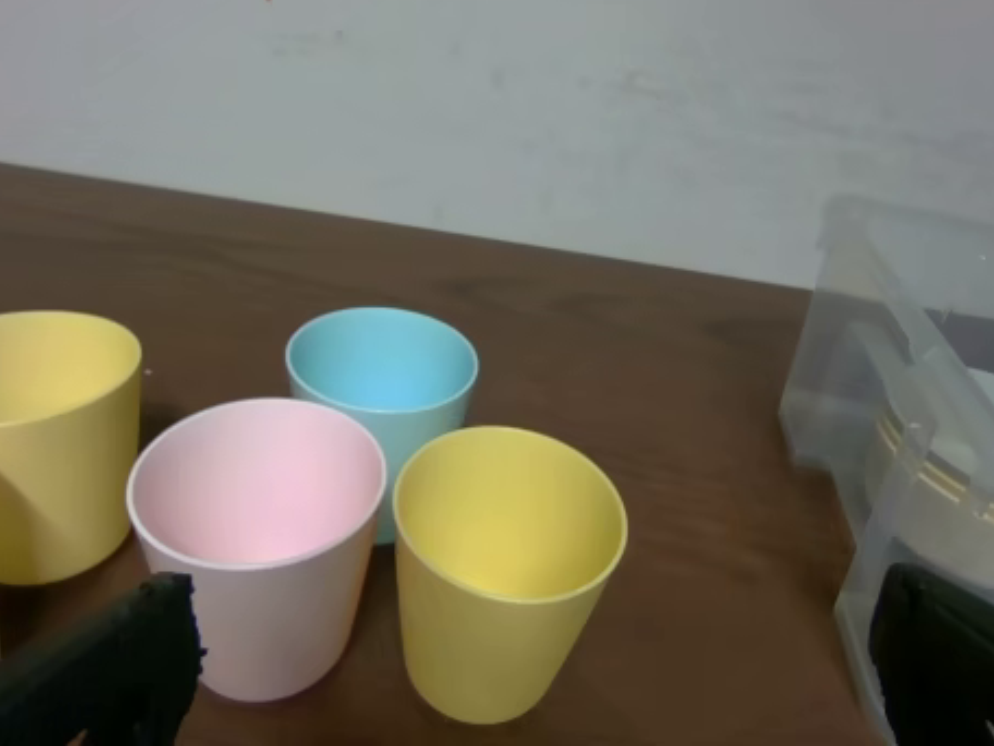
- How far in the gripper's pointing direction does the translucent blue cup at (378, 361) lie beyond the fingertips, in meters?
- 0.216 m
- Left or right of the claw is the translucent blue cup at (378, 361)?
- Left
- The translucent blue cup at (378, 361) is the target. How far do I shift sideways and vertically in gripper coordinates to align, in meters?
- 0.065 m to the left, 0.072 m down
